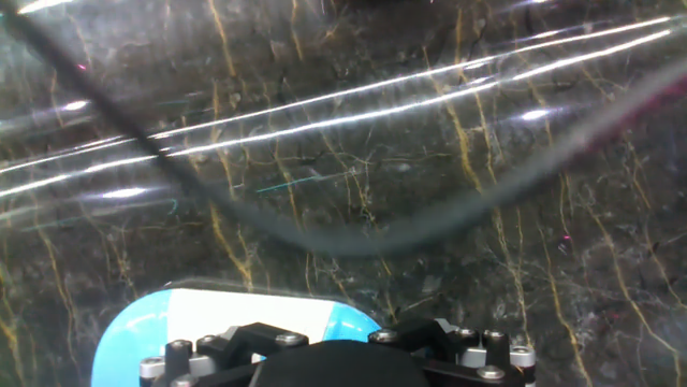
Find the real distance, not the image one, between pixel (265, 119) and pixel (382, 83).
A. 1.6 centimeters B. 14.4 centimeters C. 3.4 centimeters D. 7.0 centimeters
D
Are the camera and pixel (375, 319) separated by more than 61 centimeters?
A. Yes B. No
B
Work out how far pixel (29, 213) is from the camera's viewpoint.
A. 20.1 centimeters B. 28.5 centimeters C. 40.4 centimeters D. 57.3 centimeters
B
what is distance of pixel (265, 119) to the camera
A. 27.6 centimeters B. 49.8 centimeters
A
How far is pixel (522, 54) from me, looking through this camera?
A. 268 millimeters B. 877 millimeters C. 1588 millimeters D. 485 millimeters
A
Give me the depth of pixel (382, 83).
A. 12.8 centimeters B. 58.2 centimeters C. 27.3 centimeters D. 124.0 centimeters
C
